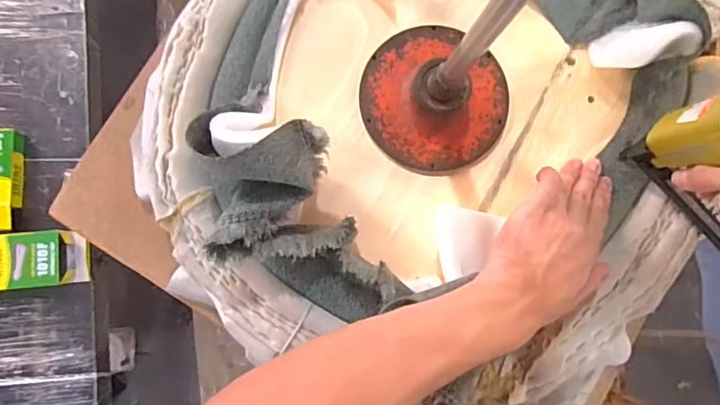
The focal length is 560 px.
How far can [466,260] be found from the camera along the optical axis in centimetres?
50.8

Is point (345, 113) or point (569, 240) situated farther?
point (345, 113)

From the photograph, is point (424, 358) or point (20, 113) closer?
point (424, 358)

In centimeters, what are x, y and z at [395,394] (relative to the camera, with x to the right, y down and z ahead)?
(2.1, 11.9, 36.4)

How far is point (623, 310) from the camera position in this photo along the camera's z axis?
21.67 inches

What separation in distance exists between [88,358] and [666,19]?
0.810 metres

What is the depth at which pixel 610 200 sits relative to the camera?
545 millimetres

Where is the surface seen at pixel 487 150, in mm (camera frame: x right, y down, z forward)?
(123, -53, 553)

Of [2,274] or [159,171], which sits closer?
[159,171]

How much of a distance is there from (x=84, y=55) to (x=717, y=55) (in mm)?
820

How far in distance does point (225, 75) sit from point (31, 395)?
1.852 feet

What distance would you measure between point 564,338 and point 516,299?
122mm

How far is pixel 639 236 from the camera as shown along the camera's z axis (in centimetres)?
56.1

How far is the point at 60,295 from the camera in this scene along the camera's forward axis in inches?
30.84

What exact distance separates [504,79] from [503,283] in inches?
8.50

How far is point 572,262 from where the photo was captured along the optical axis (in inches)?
19.02

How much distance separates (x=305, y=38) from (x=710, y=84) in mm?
410

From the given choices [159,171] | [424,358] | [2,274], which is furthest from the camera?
[2,274]

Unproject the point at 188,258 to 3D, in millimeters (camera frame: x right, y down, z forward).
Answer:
(-165, 53, 530)

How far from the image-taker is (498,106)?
1.818 ft

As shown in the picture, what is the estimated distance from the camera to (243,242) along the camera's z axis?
45.9 cm

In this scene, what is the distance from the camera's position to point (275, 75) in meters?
0.539

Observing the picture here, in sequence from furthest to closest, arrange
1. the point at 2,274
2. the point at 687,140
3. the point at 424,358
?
the point at 2,274 → the point at 687,140 → the point at 424,358
